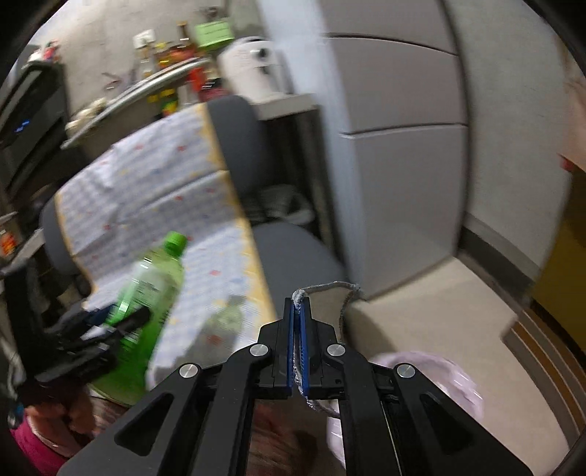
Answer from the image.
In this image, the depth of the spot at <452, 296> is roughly 0.73 m.
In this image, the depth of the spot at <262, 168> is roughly 0.52 m.
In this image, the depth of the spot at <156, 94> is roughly 0.66 m.
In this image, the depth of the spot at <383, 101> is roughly 0.45 m.
